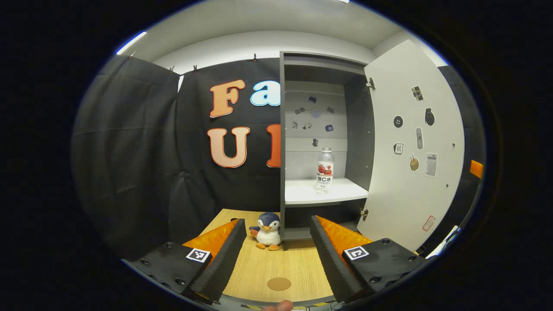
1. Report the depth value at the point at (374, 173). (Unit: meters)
Roughly 0.440 m.
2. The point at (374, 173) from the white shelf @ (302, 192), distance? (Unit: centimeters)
Just about 30.1 cm.
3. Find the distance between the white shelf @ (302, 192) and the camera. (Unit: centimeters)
Around 54.1 cm.
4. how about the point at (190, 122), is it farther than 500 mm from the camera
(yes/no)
yes
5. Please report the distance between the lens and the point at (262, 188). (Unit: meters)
It's roughly 0.964 m from the lens.
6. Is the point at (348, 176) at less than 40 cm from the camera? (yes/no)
no
